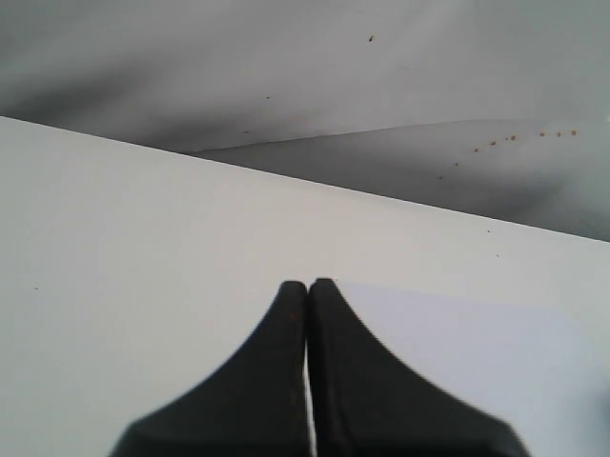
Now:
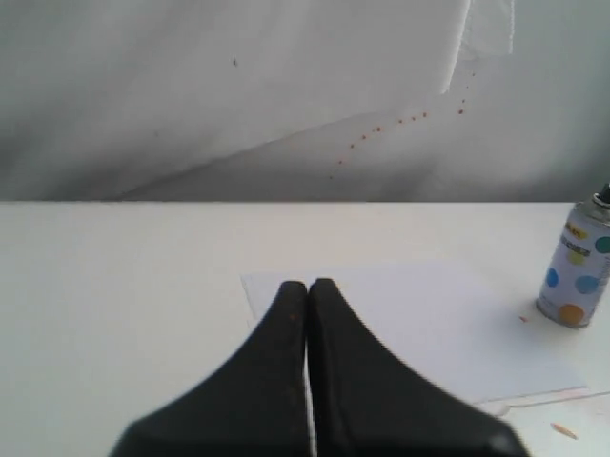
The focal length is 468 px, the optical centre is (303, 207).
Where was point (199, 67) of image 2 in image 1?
[332, 36]
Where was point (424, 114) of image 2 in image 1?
[573, 132]
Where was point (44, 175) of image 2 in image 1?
[154, 119]
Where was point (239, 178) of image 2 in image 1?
[343, 159]
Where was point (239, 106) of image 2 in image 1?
[364, 85]
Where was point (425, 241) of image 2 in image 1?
[539, 288]
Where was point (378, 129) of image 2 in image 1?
[513, 138]
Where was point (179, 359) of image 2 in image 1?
hidden
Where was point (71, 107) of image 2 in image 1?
[193, 56]
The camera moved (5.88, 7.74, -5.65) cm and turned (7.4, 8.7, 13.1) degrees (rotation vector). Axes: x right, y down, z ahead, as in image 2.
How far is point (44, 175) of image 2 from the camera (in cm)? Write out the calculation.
In image 1: (154, 119)
Lens distortion: small
With the camera's turn undone = (154, 119) rotated by (-7.4, -8.7, -13.1) degrees = (63, 222)
Disparity in y = 222 - 175 = 47 px
Pixels from centre = 222 - 207 = 15 px
Depth = (focal length × move down - pixels from centre × move ahead) / disparity = (468 × 7.74 - 15 × (-5.65)) / 47 = (3622.32 - (-84.75)) / 47 = 3707.07 / 47 = 78.9 cm
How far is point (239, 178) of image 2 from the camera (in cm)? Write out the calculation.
In image 1: (343, 159)
Lens distortion: small
With the camera's turn undone = (343, 159) rotated by (-7.4, -8.7, -13.1) degrees = (267, 220)
Disparity in y = 220 - 178 = 42 px
Pixels from centre = 220 - 207 = 13 px
Depth = (focal length × move down - pixels from centre × move ahead) / disparity = (468 × 7.74 - 13 × (-5.65)) / 42 = (3622.32 - (-73.45)) / 42 = 3695.77 / 42 = 88.0 cm
